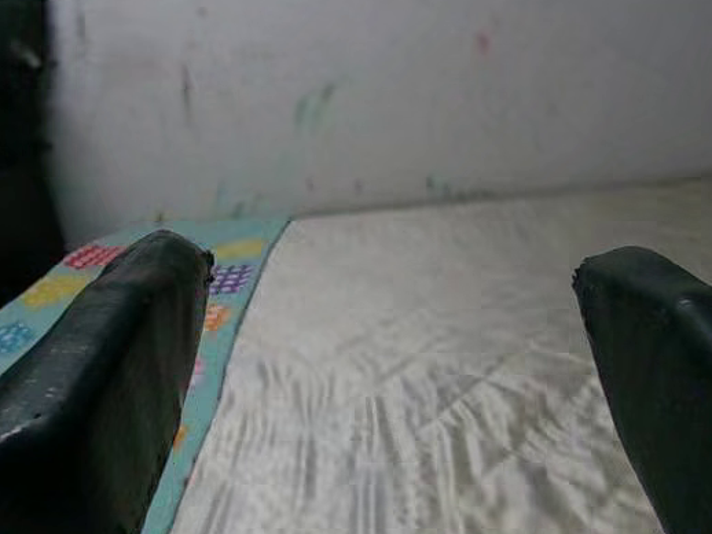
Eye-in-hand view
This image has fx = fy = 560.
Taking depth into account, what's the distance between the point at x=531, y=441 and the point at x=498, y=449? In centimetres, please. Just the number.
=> 3.5
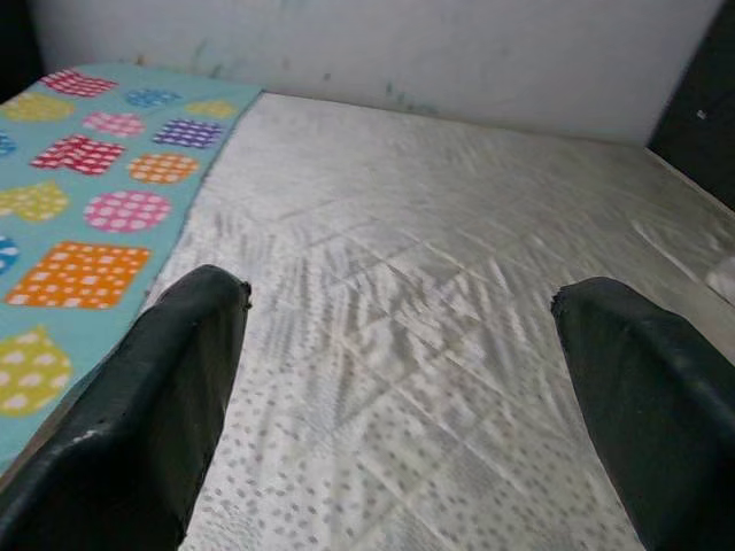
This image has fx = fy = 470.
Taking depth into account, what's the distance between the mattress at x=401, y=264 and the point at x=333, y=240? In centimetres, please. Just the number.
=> 12.2
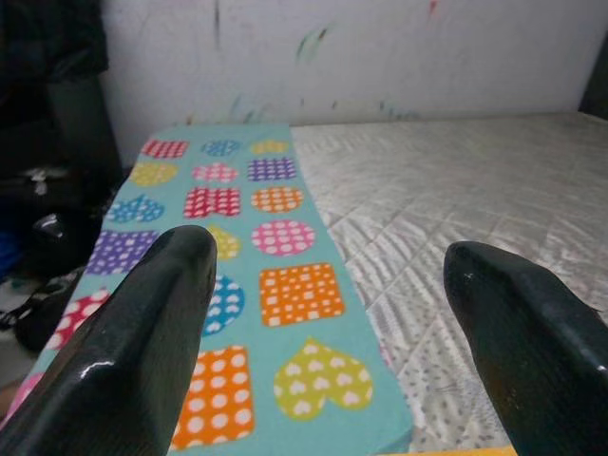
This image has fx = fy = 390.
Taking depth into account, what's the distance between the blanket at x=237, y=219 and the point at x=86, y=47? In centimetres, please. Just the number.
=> 59.2
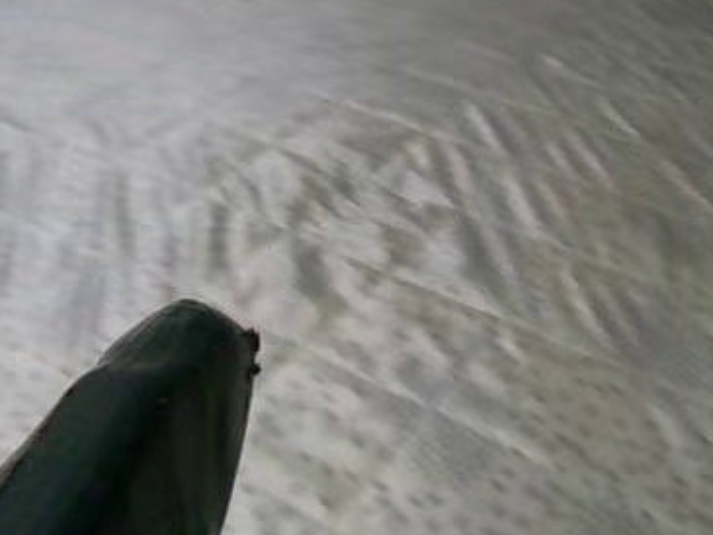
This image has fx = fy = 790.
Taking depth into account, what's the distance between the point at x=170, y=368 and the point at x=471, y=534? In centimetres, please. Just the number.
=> 36.6
